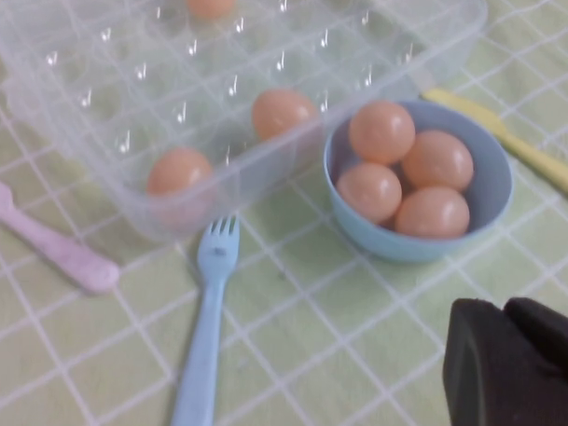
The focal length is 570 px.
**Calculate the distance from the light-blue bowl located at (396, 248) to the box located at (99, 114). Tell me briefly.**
Roughly 0.242m.

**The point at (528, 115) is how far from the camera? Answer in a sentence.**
That's 0.442m.

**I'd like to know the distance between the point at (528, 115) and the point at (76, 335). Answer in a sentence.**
It comes to 0.359m.

